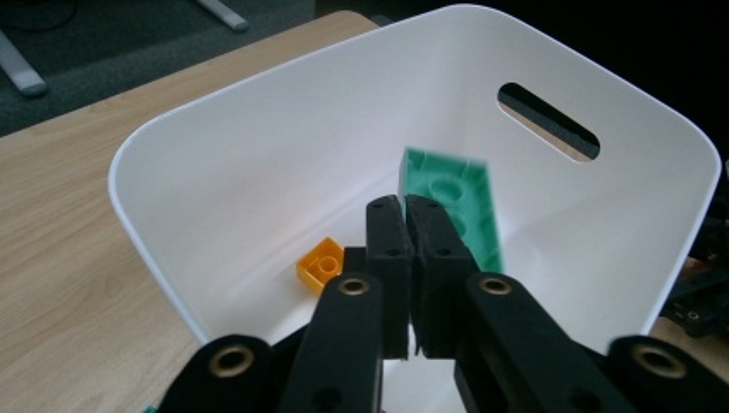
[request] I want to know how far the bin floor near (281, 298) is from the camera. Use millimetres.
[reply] 259 millimetres
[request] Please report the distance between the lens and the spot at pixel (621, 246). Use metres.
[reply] 0.236 metres
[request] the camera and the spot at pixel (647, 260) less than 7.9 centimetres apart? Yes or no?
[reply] No
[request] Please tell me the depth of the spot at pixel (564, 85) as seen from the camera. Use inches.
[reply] 9.6 inches
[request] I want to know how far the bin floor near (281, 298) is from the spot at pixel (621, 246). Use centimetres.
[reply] 22.6 centimetres
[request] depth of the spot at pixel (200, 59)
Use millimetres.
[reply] 1377 millimetres
